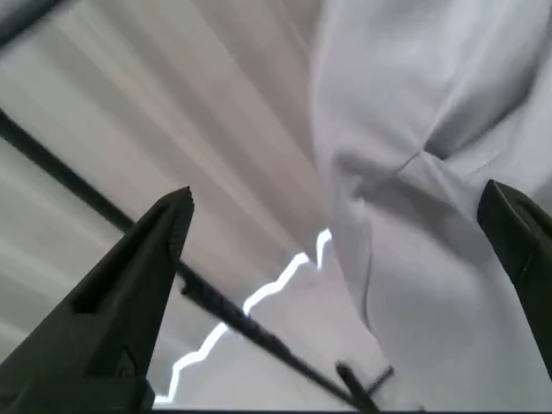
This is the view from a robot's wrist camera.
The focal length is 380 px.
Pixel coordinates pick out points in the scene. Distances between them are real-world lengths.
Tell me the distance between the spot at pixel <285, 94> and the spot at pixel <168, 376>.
Approximately 117 cm.
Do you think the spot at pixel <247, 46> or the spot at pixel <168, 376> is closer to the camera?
The spot at pixel <247, 46>.
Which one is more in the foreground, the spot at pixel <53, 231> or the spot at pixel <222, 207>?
The spot at pixel <53, 231>.
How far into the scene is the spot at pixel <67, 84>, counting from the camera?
Approximately 101 cm.
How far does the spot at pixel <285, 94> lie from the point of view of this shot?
Approximately 122 cm.
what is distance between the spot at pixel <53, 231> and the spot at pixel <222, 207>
Approximately 51 cm.
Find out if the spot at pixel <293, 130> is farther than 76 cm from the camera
Yes.
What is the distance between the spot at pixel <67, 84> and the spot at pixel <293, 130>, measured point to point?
Approximately 67 cm.
